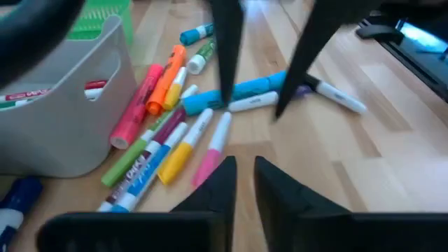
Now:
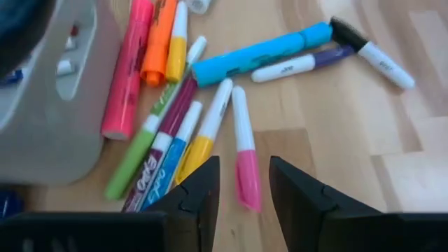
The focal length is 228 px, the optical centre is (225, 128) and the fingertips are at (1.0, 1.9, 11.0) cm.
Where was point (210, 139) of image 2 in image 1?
[189, 145]
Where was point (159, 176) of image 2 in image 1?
[145, 168]
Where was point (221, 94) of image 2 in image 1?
[202, 116]
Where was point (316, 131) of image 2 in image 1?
[280, 143]
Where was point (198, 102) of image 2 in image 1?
[184, 123]
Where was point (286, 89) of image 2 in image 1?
[257, 116]
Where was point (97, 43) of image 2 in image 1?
[118, 80]
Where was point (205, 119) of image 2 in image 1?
[188, 133]
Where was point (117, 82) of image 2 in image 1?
[128, 110]
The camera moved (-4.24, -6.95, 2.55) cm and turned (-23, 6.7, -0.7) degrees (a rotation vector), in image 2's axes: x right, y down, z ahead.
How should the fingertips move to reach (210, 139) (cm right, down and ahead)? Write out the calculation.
Same point in image 1: (189, 145)
Lens distortion: small
Corrected for the turn = (189, 145) rotated by (23, -6.7, 0.7) degrees = (158, 49)
Disparity in y = 49 - 139 = -90 px
Pixels from centre = 49 - 128 = -79 px
Depth = (focal length * move down - pixels from centre * move ahead) / disparity = (228 * (-6.95) - (-79) * 2.55) / (-90) = (-1584.6 - (-201.45)) / (-90) = -1383.15 / (-90) = 15.4 cm
Right of the camera = (x - centre x) * depth / focal length = (210 - 225) * 15.4 / 228 = -1.0 cm
Down from the camera = (y - centre y) * depth / focal length = (139 - 128) * 15.4 / 228 = 0.7 cm
Offset = (right, down, depth) - fingertips = (-1.0, 0.7, 15.4) - (1.0, 1.9, 11.0) = (-2.0, -1.2, 4.4) cm
Between the fingers? no
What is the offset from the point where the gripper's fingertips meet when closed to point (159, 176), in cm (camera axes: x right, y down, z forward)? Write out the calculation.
Same point in image 1: (145, 168)
Lens distortion: small
Corrected for the turn = (145, 168) rotated by (23, -6.7, 0.7) degrees = (112, 73)
Disparity in y = 73 - 176 = -103 px
Pixels from centre = 73 - 128 = -55 px
Depth = (focal length * move down - pixels from centre * move ahead) / disparity = (228 * (-6.95) - (-55) * 2.55) / (-103) = (-1584.6 - (-140.25)) / (-103) = -1444.35 / (-103) = 14.0 cm
Right of the camera = (x - centre x) * depth / focal length = (159 - 225) * 14.0 / 228 = -4.1 cm
Down from the camera = (y - centre y) * depth / focal length = (176 - 128) * 14.0 / 228 = 2.9 cm
Offset = (right, down, depth) - fingertips = (-4.1, 2.9, 14.0) - (1.0, 1.9, 11.0) = (-5.1, 1.0, 3.0) cm
Between the fingers? no
